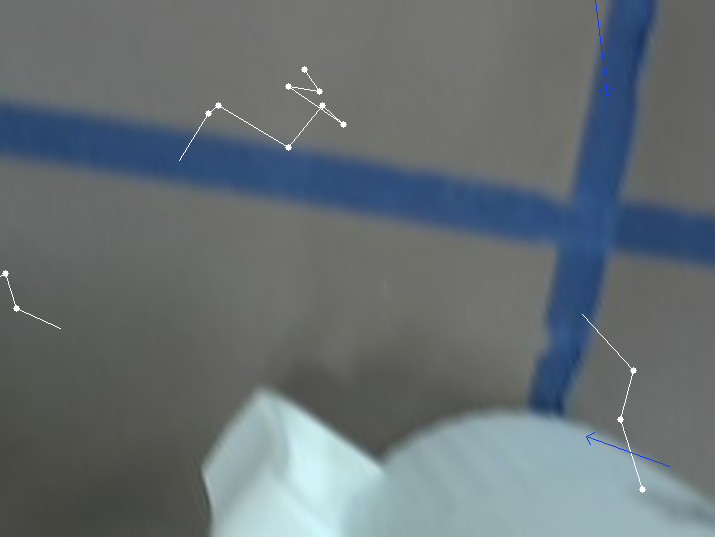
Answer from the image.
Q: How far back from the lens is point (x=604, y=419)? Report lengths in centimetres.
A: roughly 23.1 cm
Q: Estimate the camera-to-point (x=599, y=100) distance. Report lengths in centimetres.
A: roughly 22.3 cm
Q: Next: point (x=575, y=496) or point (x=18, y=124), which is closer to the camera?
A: point (x=575, y=496)
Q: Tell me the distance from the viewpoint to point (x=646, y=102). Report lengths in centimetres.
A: roughly 22.5 cm
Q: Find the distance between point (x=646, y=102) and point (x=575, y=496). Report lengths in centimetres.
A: roughly 8.9 cm
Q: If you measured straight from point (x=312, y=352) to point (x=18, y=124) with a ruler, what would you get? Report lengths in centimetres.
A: roughly 7.0 cm
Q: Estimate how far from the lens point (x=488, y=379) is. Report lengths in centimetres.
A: roughly 22.7 cm
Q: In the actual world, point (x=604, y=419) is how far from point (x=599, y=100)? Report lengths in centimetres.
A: roughly 6.2 cm
